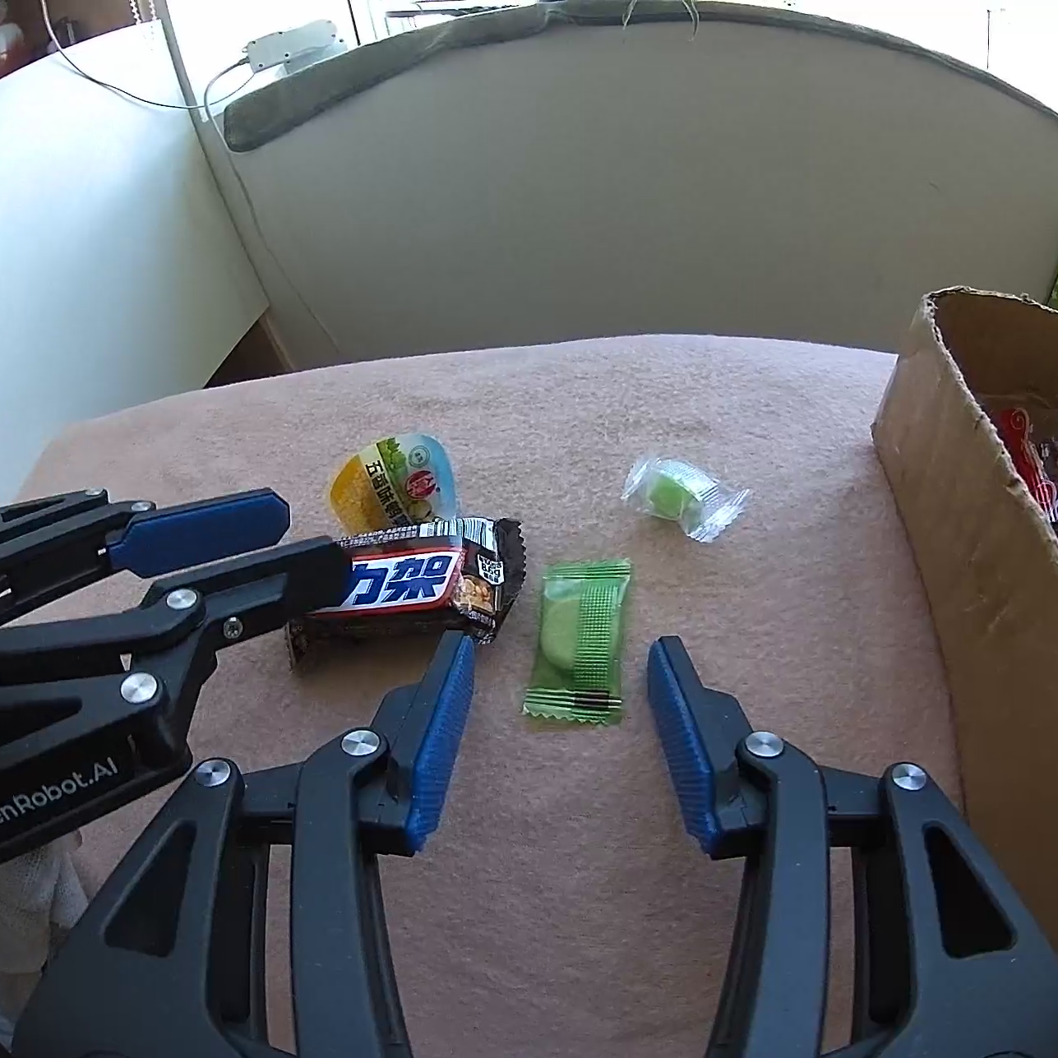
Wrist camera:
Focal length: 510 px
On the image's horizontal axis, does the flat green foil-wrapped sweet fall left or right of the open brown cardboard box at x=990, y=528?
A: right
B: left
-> B
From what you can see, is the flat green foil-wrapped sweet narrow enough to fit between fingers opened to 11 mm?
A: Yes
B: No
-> B
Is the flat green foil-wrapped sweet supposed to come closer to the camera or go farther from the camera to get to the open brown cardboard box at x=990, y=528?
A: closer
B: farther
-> A
